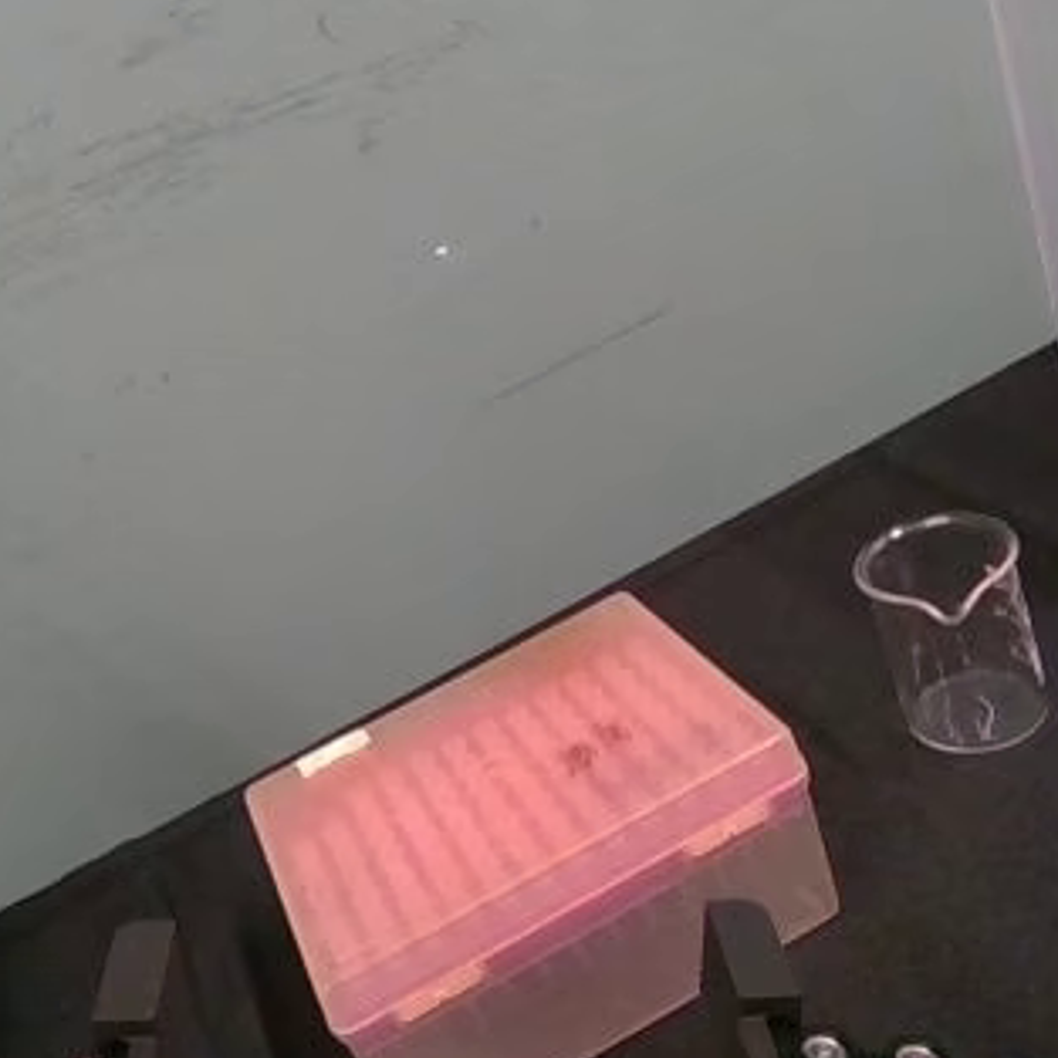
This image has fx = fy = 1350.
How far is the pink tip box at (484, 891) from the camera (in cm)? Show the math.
True size ≈ 11.7 cm
Edge pixels: (312, 983), (790, 730)
Apparent size = √((790 − 312)² + (983 − 730)²) = 541 px
Depth = focal length × true size / apparent size = 1350 × 11.7 / 541 = 29.2 cm
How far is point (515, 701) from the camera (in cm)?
34.7
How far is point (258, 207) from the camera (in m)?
0.634
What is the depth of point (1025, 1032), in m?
0.261
